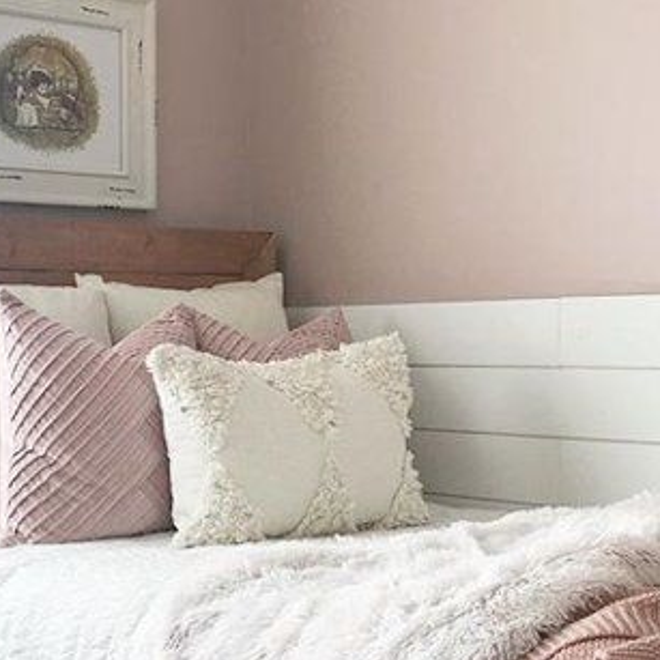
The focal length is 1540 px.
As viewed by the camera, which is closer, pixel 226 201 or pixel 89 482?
pixel 89 482

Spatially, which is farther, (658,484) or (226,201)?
(226,201)

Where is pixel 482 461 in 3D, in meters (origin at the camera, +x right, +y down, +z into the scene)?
(0.28, 0.24, 2.92)

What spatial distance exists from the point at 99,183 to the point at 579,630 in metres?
1.91

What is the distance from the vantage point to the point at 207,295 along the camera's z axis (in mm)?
2946

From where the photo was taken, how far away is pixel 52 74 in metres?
3.03

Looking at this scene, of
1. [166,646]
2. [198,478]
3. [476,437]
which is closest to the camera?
[166,646]

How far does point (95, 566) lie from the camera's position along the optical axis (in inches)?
83.7

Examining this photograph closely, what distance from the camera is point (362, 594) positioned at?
5.33 ft

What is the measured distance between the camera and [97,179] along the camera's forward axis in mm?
3113

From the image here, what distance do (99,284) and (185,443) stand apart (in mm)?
553

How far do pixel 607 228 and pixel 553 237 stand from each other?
117 millimetres

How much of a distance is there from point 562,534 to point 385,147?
1548 millimetres

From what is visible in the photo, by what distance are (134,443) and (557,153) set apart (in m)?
0.96

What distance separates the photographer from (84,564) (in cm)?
214

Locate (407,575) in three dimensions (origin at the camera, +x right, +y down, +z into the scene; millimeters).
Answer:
(82, 264, 1698)

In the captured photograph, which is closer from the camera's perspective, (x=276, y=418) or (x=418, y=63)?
(x=276, y=418)

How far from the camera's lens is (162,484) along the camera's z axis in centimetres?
244

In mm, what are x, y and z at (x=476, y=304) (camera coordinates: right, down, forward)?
(272, -49, 2917)

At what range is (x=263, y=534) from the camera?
2337mm

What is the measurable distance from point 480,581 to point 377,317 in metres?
1.56

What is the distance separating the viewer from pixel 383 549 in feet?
6.43

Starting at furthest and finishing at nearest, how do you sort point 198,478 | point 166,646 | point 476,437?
point 476,437, point 198,478, point 166,646
